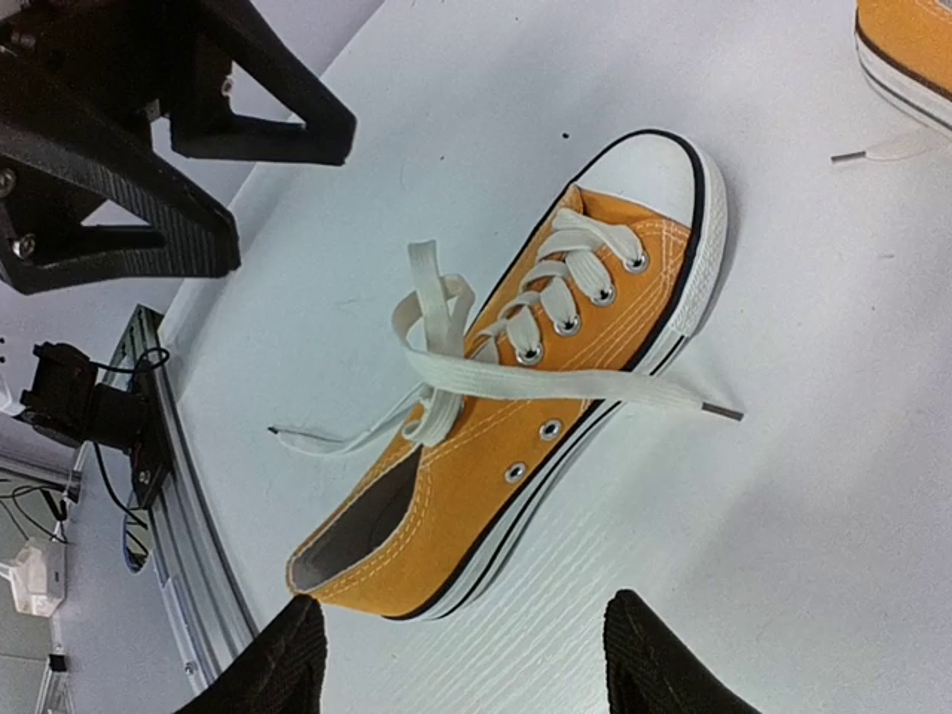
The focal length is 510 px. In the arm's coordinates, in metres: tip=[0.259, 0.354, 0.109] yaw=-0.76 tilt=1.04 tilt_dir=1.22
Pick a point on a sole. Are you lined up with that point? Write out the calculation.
Sole: pixel (484, 565)
Going straight down, the gripper lands at: (635, 593)
Gap right in the picture ≈ -0.059 m
Gap up in the picture ≈ 0.016 m
Picture right, in the arm's axes = (cos(yaw), sin(yaw)) = (cos(-0.76), sin(-0.76)) = (0.725, -0.689)
Picture up, in the arm's axes = (-sin(yaw), cos(yaw)) = (0.689, 0.725)
Move = gap right · picture right + gap up · picture up = -0.059 · (0.725, -0.689) + 0.016 · (0.689, 0.725) = (-0.032, 0.052) m
New position = tip + move = (0.259, 0.354) + (-0.032, 0.052) = (0.227, 0.406) m
Length of the move = √((-0.032)² + 0.052²) = 0.061 m
Lined up (within 0.02 m)? 0.061 ≥ 0.02, so no
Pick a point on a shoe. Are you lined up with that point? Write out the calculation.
Shoe: pixel (603, 293)
Going straight down, the gripper lands at: (635, 593)
Gap right in the picture ≈ 0.015 m, after correcting for the viewing angle (in raw pixels, the point is left of the landing spot)
Gap up in the picture ≈ 0.104 m
Picture right, in the arm's axes = (cos(yaw), sin(yaw)) = (cos(-0.76), sin(-0.76)) = (0.725, -0.689)
Picture up, in the arm's axes = (-sin(yaw), cos(yaw)) = (0.689, 0.725)
Move = gap right · picture right + gap up · picture up = 0.015 · (0.725, -0.689) + 0.104 · (0.689, 0.725) = (0.083, 0.065) m
New position = tip + move = (0.259, 0.354) + (0.083, 0.065) = (0.342, 0.419) m
Length of the move = √(0.083² + 0.065²) = 0.105 m
Lined up (within 0.02 m)? 0.105 ≥ 0.02, so no
